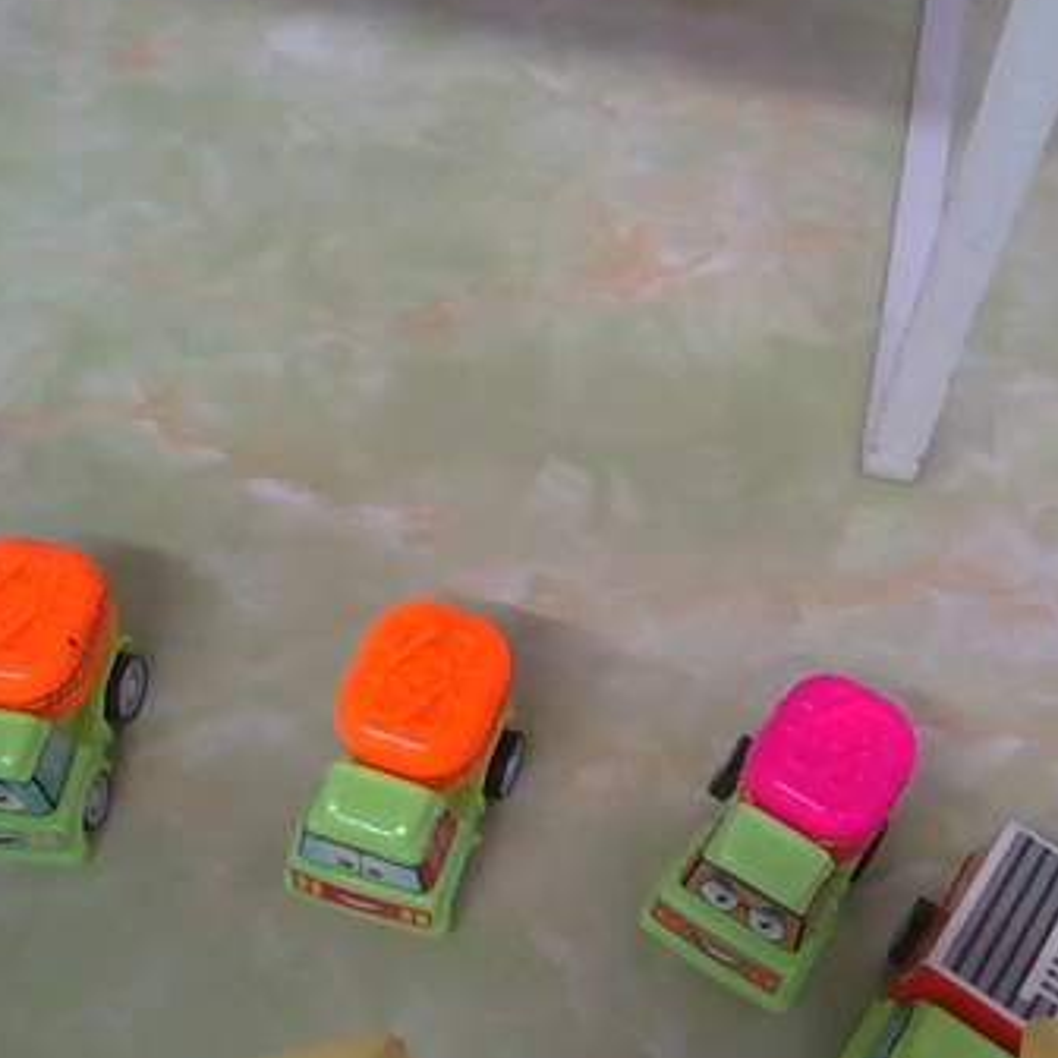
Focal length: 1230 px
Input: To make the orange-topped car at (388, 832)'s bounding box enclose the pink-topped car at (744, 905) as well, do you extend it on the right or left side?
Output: right
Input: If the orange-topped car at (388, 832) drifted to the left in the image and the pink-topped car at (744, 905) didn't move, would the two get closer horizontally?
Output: no
